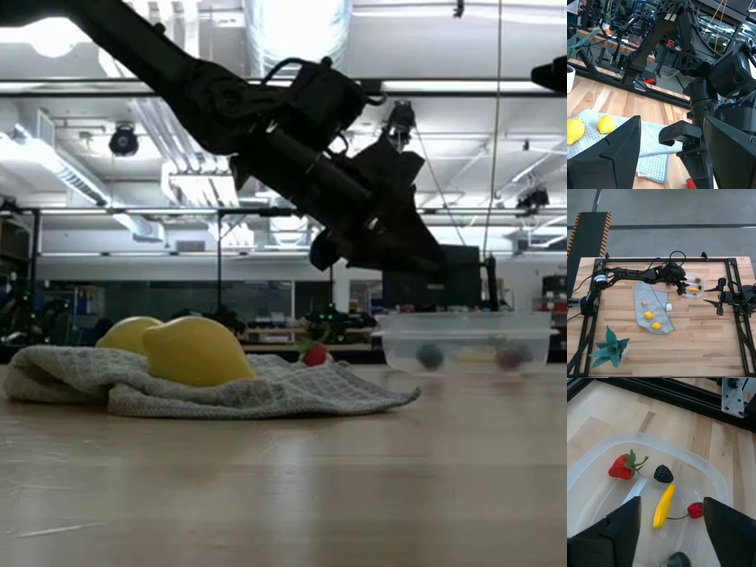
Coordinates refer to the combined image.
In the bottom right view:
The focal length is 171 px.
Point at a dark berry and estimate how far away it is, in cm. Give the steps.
Location: (663, 473)
Opposite edges: (655, 470), (673, 479)
Apparent size = sqrt((673 - 655)^2 + (479 - 470)^2) = 20 px
Actual size ≈ 2.7 cm
Distance = focal length * actual size / apparent size = 171 * 2.7 / 20 = 23.1 cm
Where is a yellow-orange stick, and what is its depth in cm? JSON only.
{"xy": [663, 505], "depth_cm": 20.1}
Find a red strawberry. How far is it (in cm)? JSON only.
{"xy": [623, 465], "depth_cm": 20.5}
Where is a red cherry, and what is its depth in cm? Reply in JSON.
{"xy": [695, 511], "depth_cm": 20.3}
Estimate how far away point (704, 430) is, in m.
0.334
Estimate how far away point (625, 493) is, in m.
0.218
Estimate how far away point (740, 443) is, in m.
0.330
